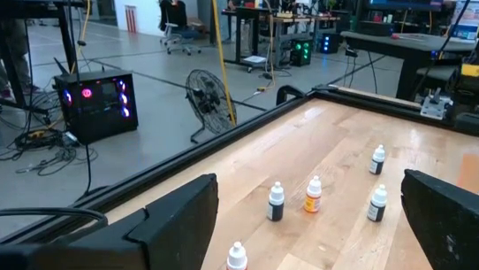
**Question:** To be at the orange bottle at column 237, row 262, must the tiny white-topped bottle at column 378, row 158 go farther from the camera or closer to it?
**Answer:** closer

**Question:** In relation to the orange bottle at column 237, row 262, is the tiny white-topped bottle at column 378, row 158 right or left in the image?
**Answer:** right

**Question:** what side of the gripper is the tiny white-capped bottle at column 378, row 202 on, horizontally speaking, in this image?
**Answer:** right

